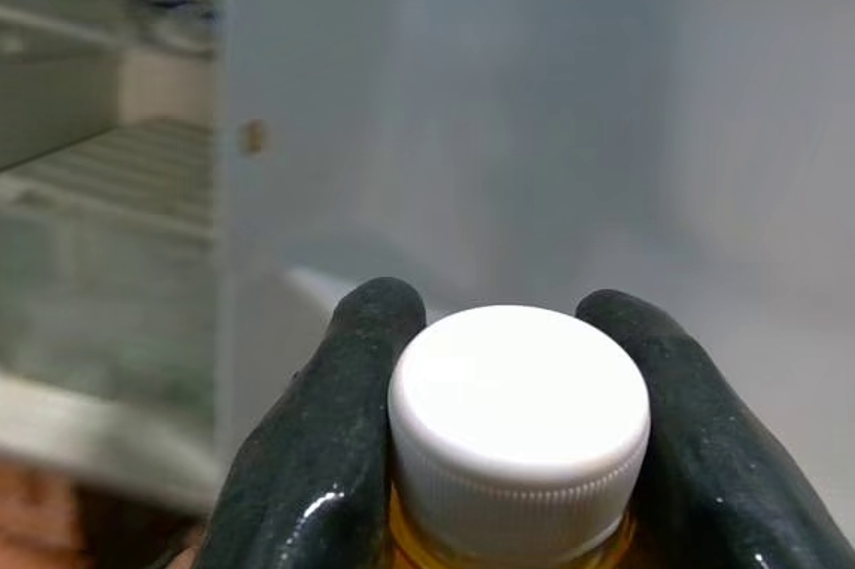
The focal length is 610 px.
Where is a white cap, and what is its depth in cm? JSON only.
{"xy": [519, 408], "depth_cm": 6.2}
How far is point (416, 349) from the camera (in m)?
0.069
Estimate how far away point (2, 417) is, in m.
0.631
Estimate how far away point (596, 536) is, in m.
0.061
